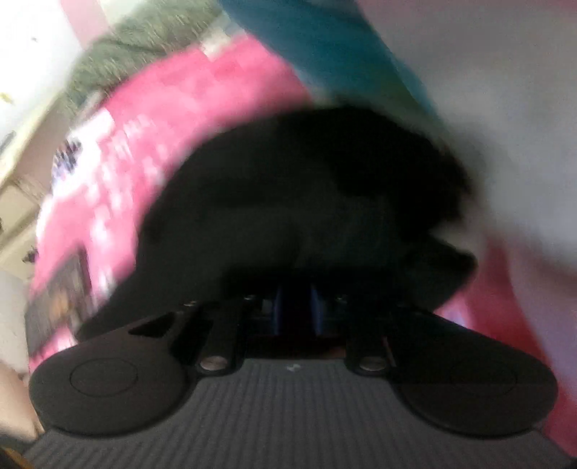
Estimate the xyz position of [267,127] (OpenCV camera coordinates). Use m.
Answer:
(-0.017, -0.065, 0.173)

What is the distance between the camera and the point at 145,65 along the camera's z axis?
38.6cm

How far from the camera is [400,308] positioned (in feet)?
0.255

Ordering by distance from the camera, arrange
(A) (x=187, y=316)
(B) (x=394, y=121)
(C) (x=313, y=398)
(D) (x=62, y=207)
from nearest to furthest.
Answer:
(C) (x=313, y=398) → (A) (x=187, y=316) → (B) (x=394, y=121) → (D) (x=62, y=207)

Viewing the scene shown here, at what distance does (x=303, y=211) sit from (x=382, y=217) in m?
0.047

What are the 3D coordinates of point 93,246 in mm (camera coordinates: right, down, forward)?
(-211, 23, 229)

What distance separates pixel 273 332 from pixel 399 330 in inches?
1.62

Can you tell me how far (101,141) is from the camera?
315 millimetres

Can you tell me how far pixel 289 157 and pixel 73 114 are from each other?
0.504 m

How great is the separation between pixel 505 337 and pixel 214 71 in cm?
45.1

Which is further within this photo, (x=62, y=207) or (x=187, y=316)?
(x=62, y=207)

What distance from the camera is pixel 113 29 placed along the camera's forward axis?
367 millimetres

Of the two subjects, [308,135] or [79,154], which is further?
[79,154]

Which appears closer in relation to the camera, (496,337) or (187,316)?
(187,316)

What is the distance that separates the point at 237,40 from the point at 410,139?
369mm

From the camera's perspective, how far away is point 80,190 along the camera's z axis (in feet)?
0.905

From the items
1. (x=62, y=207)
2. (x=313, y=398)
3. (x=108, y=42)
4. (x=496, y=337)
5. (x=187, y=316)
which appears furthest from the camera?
(x=108, y=42)

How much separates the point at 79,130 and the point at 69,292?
1.022 feet

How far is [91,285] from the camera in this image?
0.204 metres

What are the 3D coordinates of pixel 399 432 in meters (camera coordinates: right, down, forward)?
(0.020, 0.039, 0.036)

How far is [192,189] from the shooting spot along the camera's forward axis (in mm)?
164

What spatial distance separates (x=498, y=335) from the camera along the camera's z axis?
0.418ft

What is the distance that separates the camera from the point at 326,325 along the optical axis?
8.1 cm
